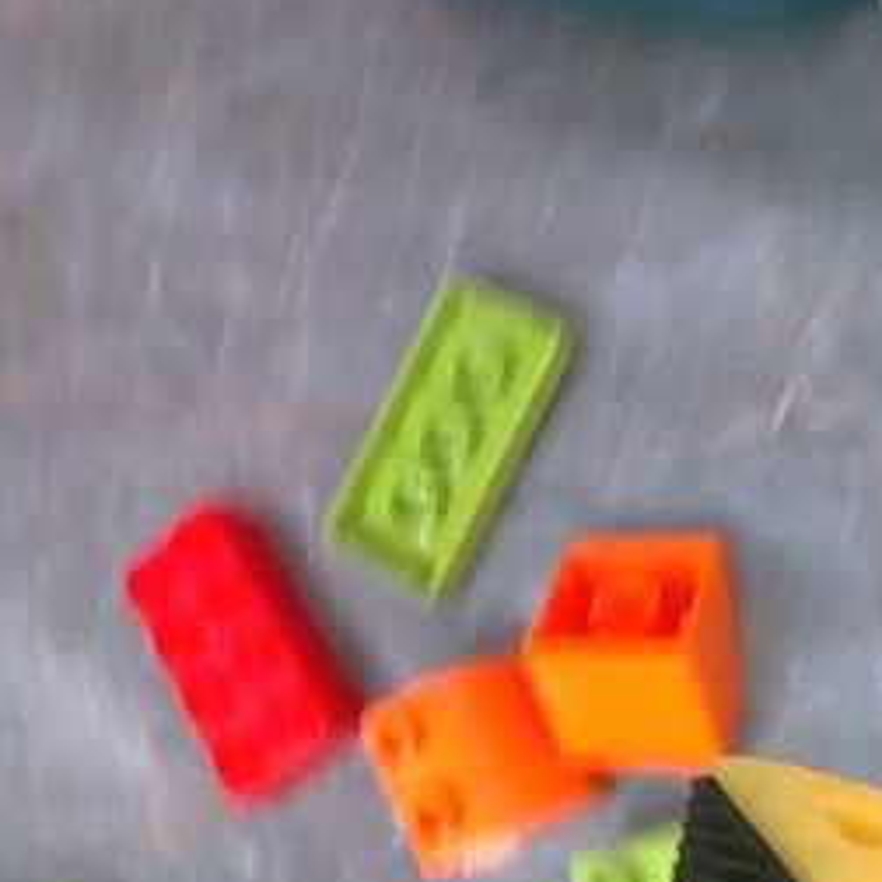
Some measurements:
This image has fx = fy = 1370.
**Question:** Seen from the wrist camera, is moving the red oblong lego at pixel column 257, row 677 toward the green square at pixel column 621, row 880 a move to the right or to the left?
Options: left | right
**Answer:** right

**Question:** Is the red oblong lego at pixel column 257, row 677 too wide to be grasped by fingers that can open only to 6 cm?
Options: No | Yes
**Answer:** No

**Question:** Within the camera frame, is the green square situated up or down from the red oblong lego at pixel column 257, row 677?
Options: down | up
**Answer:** down

